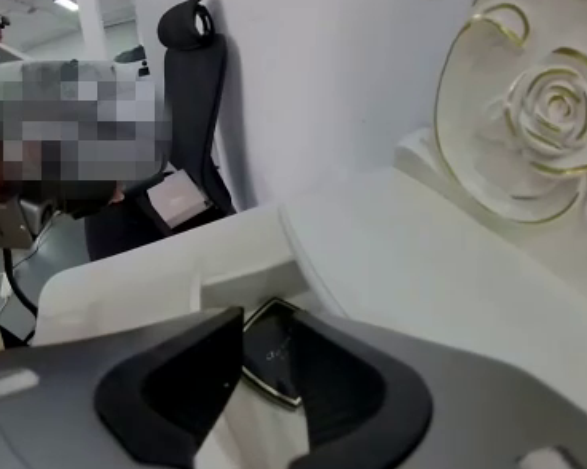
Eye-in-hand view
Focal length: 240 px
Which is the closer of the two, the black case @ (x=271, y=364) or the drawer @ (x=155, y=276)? black case
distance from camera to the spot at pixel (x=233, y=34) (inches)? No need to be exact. 19
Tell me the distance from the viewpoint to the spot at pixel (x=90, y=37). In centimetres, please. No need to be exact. 161
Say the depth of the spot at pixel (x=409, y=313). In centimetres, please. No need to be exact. 12
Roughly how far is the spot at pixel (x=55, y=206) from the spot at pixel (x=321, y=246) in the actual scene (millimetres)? 219
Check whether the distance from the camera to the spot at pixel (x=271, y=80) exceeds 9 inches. yes
